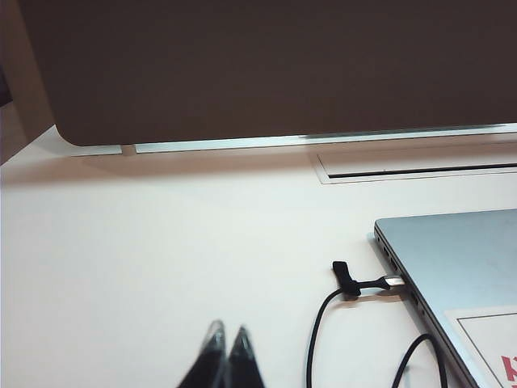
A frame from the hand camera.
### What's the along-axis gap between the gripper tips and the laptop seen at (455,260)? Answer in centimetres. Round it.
About 20 cm along the axis.

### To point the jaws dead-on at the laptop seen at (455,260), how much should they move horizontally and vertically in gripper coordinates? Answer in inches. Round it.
Go 7 in to the right and 5 in down.

